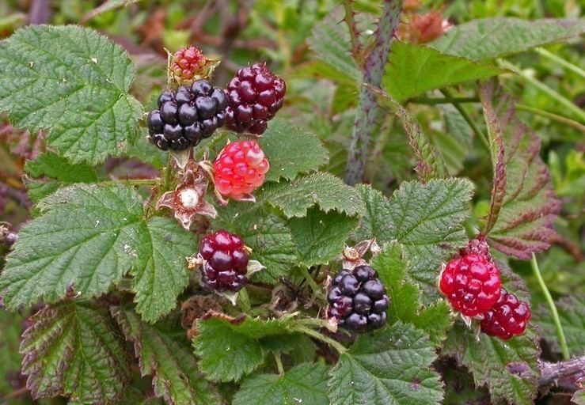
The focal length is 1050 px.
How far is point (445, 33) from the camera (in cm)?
30.9
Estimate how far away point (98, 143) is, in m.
0.233
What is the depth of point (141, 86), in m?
0.311
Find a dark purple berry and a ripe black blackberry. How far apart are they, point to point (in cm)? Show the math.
Dark purple berry: pixel (254, 98), depth ~ 22.7 cm
Ripe black blackberry: pixel (187, 115), depth ~ 22.0 cm
Offset across the image ~ 1.4 cm
Depth offset = 22.7 - 22.0 = 0.7 cm
Distance = sqrt(offset across the image**2 + depth offset**2) = sqrt(1.4**2 + 0.7**2) = 1.6 cm
